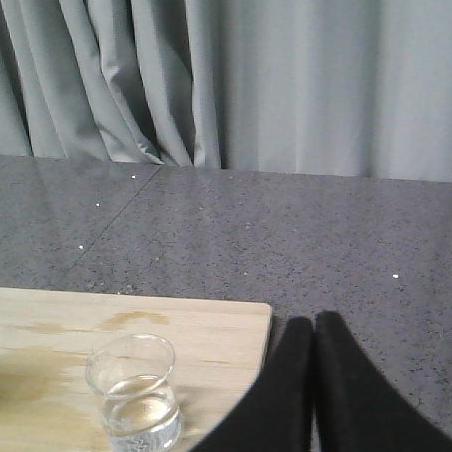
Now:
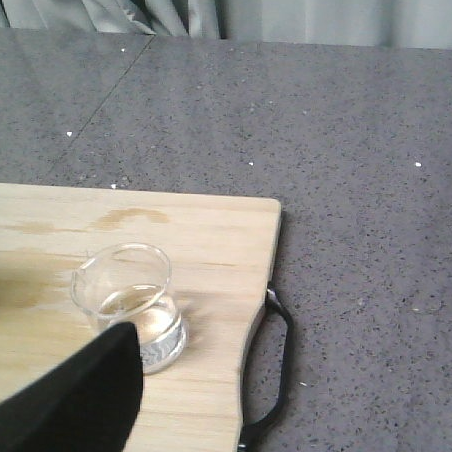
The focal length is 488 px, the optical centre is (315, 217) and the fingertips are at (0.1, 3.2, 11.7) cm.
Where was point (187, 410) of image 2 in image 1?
out of view
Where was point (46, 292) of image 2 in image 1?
[52, 386]
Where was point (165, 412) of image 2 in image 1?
out of view
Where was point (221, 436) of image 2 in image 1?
out of view
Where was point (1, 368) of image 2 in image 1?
out of view
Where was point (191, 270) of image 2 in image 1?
[188, 367]
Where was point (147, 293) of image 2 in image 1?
[150, 381]
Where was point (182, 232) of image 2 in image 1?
[181, 333]
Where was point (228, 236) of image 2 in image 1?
[223, 336]
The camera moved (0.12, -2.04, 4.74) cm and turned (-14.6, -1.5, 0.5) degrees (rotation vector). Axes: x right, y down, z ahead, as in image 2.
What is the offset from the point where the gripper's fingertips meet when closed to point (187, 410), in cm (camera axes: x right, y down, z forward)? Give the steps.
Same point in image 1: out of view, so can't triangulate
Depth by eye: about 26.2 cm
Right of the camera: about -6.8 cm
Down from the camera: about 10.2 cm
From the fingertips = (right, down, depth) - fingertips = (-6.8, 10.2, 26.2) - (0.1, 3.2, 11.7) = (-6.9, 7.0, 14.5) cm
Between the fingers? no
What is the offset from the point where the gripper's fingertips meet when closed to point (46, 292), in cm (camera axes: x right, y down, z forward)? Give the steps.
Same point in image 1: (52, 386)
Lens distortion: small
Without the rotation = (52, 386) rotated by (14.6, 1.5, -0.5) degrees = (82, 256)
Disparity in x = 82 - 46 = 36 px
Pixels from centre = 82 - 315 = -233 px
Depth = (focal length * move right - pixels from centre * move ahead) / disparity = (488 * 0.12 - (-233) * 4.74) / 36 = (58.56 - (-1104.42)) / 36 = 1162.98 / 36 = 32.3 cm
Right of the camera: about -17.6 cm
Down from the camera: about 4.9 cm
From the fingertips = (right, down, depth) - fingertips = (-17.6, 4.9, 32.3) - (0.1, 3.2, 11.7) = (-17.7, 1.7, 20.6) cm
Between the fingers? no
